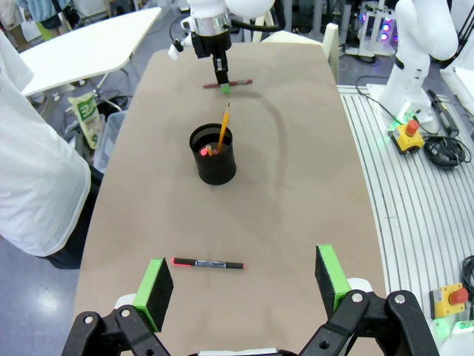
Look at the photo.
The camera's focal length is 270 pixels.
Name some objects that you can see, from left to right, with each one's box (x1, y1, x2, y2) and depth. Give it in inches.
- white table: [21, 7, 161, 96]; 38.3 in
- green plastic bag: [68, 93, 101, 149]; 64.5 in
- clear plastic bin: [93, 111, 127, 174]; 67.7 in
- yellow pencil: [218, 102, 230, 154]; 19.2 in
- white chair: [262, 23, 339, 83]; 41.1 in
- black power adapter: [427, 90, 459, 138]; 31.4 in

